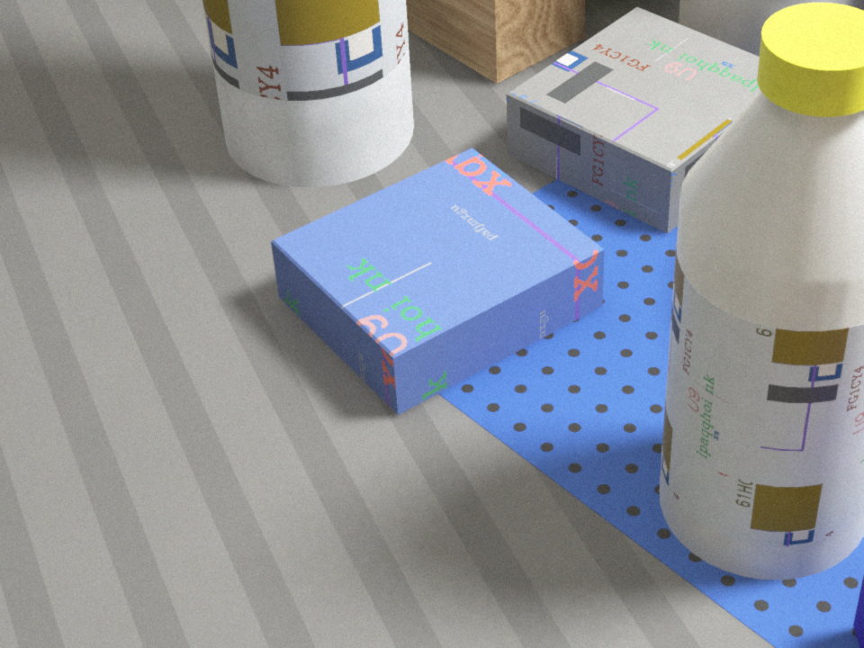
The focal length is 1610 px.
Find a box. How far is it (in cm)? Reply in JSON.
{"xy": [437, 277], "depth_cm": 53.5}
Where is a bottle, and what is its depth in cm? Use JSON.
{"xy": [774, 315], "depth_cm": 40.2}
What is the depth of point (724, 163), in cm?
40.2
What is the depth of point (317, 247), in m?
0.55
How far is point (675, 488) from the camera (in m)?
0.47
